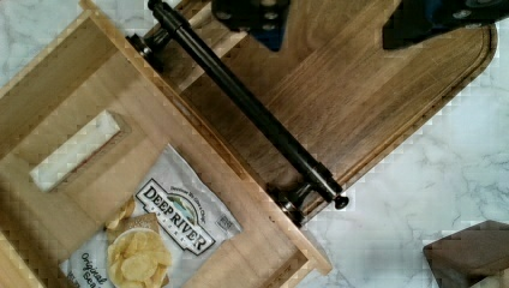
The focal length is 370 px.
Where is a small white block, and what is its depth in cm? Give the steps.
Location: (75, 149)
Edges: (36, 183), (114, 119)
Size in pixels = sqrt((114 - 36)^2 + (183 - 119)^2) = 101 px
True size: about 11.2 cm
Depth = focal length * true size / size in pixels = 370 * 11.2 / 101 = 41.0 cm
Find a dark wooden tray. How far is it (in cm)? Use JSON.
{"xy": [360, 90], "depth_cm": 44.1}
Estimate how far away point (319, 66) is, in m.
0.448
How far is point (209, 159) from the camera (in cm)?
43.5
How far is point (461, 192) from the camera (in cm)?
43.4
